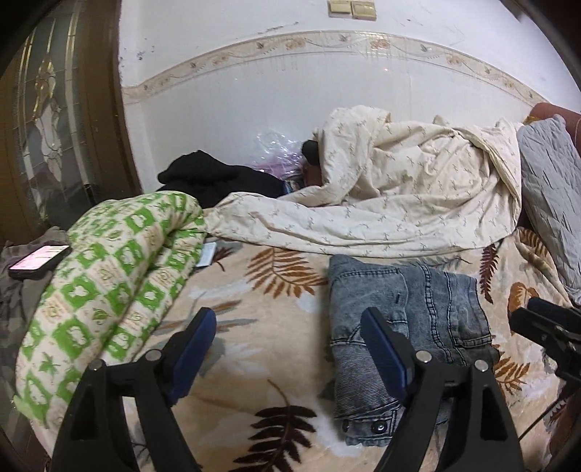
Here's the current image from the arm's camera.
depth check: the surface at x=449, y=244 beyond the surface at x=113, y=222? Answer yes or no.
yes
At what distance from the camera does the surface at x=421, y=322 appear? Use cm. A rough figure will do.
approx. 20 centimetres
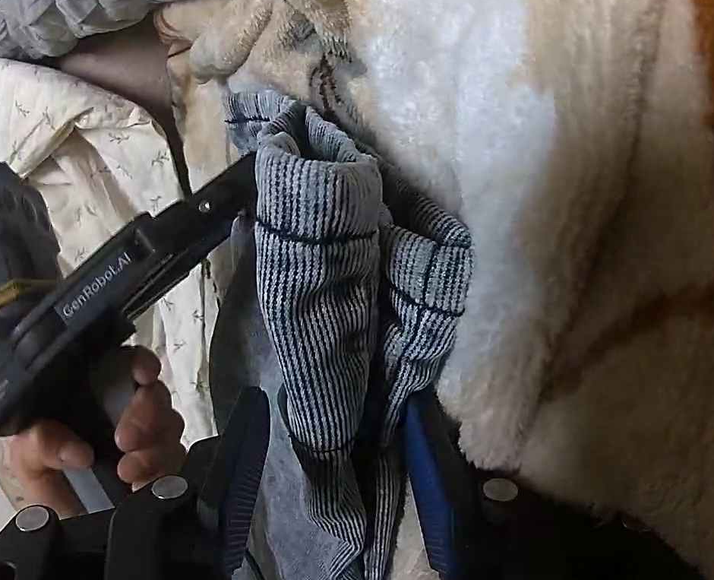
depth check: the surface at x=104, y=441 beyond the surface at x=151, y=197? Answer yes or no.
no
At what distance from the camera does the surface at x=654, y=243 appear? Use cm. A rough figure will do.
approx. 6 centimetres
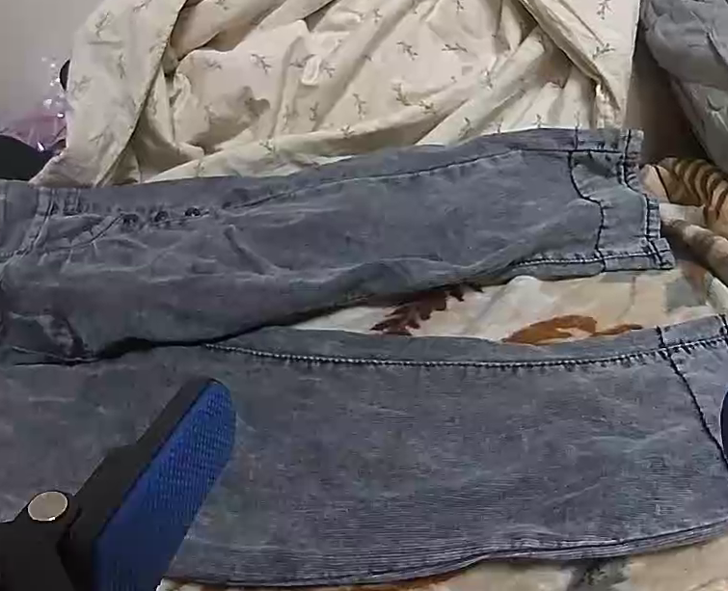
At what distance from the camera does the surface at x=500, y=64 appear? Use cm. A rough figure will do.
approx. 52 centimetres
